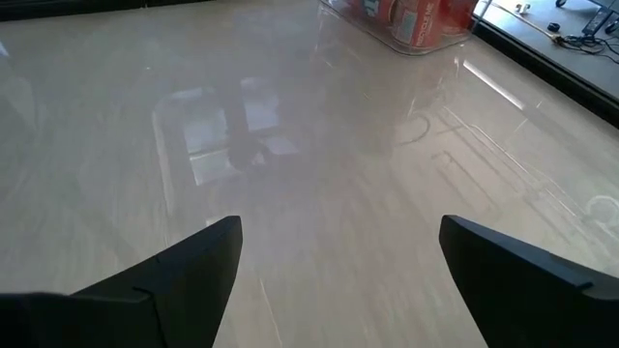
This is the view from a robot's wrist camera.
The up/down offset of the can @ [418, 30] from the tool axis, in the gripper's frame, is 8.8 cm up.
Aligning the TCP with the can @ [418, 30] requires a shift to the right.
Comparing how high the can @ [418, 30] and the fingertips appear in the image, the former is higher.
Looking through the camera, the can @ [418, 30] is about 40.6 cm away.
